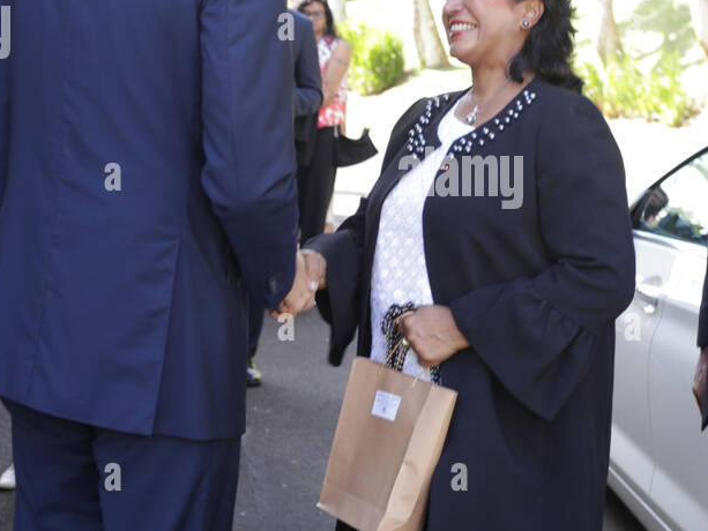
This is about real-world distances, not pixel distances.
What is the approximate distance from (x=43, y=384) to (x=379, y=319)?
818 mm

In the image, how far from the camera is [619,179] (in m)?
2.93

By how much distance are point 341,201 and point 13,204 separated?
38.2ft

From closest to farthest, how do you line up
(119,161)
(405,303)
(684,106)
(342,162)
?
1. (119,161)
2. (405,303)
3. (342,162)
4. (684,106)

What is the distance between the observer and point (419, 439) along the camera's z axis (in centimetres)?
284

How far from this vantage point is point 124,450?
2.63m

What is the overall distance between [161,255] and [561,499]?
1063 millimetres

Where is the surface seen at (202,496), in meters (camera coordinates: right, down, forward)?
(-0.29, 0.45, 2.66)

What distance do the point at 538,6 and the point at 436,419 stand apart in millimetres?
961

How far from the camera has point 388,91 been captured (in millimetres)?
28793

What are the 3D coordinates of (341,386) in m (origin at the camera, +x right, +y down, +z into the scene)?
(-0.07, 0.68, 7.69)

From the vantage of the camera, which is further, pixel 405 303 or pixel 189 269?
pixel 405 303

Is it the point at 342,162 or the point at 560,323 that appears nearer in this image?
the point at 560,323

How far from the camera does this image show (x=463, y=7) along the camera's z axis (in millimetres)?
3014

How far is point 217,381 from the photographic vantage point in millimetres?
2621

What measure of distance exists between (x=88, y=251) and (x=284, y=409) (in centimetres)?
463

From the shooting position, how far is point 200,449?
8.66 feet

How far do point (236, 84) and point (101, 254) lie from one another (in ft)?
1.34

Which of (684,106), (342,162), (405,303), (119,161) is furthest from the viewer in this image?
(684,106)

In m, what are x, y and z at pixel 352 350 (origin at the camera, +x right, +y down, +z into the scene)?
(0.00, 0.56, 9.04)

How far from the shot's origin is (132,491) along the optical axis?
264 cm

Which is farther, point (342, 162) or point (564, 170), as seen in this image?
point (342, 162)

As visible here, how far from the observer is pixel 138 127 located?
2.54 meters
